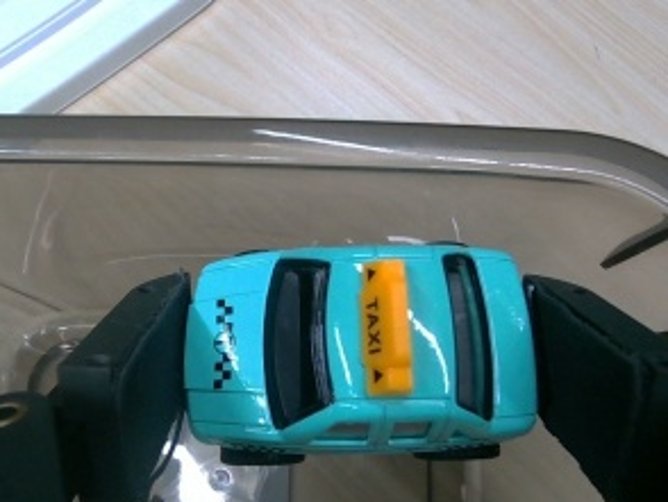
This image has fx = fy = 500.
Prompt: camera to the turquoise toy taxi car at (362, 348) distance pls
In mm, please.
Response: Roughly 78mm

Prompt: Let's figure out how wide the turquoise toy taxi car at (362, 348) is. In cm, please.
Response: Roughly 3.3cm

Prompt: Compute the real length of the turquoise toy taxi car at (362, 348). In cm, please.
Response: Roughly 5.7cm

